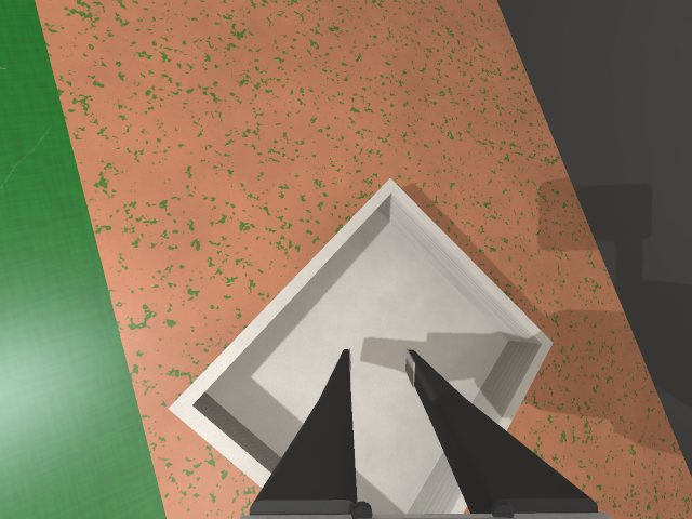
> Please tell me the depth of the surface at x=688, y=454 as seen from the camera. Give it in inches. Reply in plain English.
About 19.1 inches from the camera.
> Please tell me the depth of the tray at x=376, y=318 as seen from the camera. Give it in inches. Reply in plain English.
About 8.0 inches from the camera.
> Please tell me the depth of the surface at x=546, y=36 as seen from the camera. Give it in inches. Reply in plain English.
About 19.5 inches from the camera.
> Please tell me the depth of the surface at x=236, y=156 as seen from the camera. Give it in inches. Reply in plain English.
About 7.8 inches from the camera.
